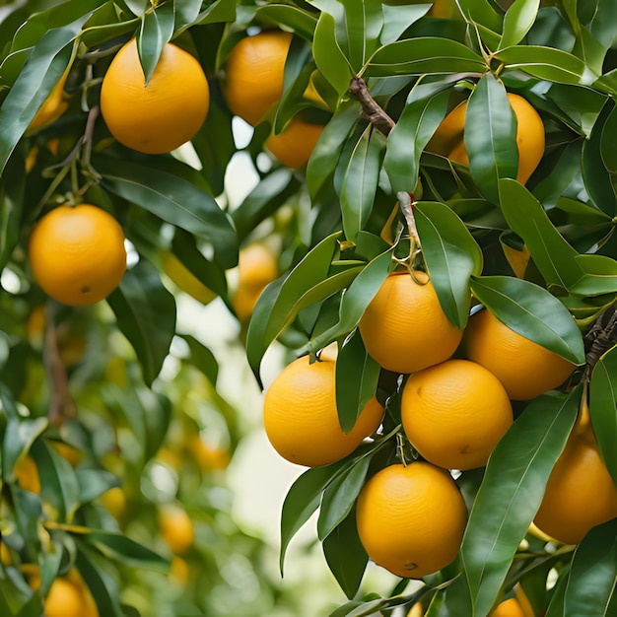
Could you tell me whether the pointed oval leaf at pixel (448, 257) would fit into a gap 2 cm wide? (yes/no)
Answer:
No.
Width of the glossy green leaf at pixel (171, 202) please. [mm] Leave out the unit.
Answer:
36
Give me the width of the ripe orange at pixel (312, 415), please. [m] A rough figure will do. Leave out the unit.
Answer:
0.07
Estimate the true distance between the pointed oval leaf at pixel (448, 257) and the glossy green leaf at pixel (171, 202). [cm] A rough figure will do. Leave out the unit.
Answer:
30
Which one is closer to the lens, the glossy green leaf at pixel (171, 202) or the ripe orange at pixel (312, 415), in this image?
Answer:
ripe orange
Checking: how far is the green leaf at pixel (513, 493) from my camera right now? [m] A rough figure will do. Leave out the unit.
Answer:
0.79
